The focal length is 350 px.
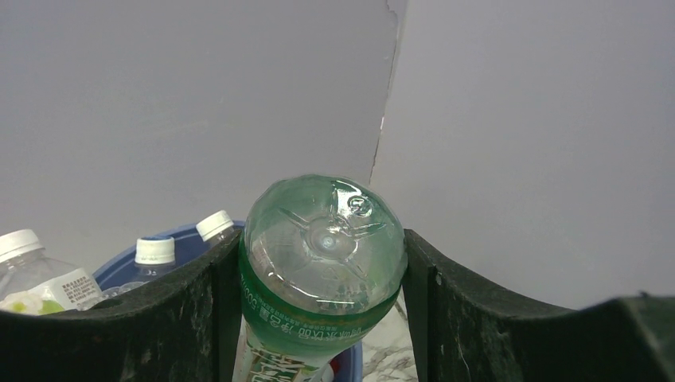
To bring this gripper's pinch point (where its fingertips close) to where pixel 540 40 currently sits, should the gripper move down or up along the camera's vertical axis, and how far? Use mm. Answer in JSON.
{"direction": "up", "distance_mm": 142}

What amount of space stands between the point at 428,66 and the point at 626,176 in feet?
0.777

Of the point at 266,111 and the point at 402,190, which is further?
the point at 402,190

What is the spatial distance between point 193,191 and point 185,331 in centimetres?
42.1

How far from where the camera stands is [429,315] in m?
0.097

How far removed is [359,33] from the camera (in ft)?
1.338

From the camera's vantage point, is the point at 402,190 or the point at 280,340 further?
the point at 402,190

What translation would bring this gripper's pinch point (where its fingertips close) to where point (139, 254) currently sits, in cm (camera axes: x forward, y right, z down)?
(14.3, -16.4, 3.4)

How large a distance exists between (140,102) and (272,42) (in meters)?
0.150

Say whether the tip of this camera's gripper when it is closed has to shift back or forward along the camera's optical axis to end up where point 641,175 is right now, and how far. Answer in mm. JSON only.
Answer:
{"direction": "forward", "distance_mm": 89}

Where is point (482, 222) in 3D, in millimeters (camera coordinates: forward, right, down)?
(398, 165, 34)

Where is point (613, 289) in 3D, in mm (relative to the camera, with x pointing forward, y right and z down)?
(278, 223, 78)

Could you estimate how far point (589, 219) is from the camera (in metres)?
0.280

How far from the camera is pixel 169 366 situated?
75 mm

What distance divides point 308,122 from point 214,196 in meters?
0.172

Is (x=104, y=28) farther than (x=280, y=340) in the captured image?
Yes

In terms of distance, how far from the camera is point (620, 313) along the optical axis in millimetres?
36

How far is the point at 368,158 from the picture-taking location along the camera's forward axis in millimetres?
595

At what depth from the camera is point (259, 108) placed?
0.421m

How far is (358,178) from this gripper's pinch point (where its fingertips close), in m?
0.486

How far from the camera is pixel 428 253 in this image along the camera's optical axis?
0.367 feet

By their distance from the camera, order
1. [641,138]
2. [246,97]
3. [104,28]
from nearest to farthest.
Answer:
[641,138]
[104,28]
[246,97]

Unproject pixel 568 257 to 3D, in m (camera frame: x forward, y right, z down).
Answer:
(0.307, 0.206, 0.058)

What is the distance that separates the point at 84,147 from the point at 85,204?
8.6 centimetres

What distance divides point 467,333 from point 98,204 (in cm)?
47.2

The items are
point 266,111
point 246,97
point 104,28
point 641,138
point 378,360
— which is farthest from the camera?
point 378,360

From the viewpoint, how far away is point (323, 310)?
11.0cm
